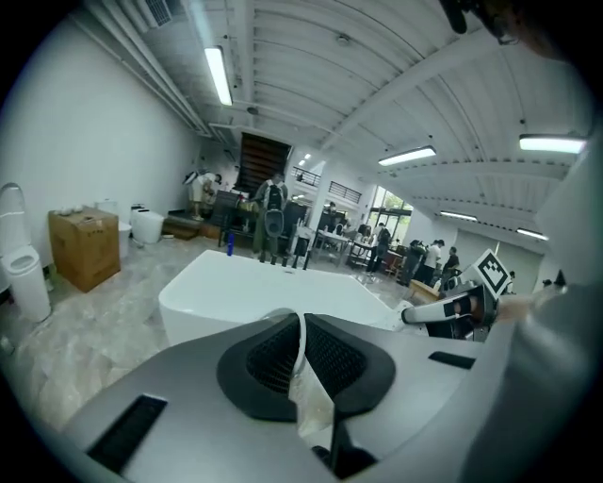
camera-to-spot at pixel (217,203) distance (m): 3.1
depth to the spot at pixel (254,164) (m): 4.1
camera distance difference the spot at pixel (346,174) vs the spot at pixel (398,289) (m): 1.1
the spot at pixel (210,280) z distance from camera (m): 0.8
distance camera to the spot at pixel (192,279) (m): 0.7
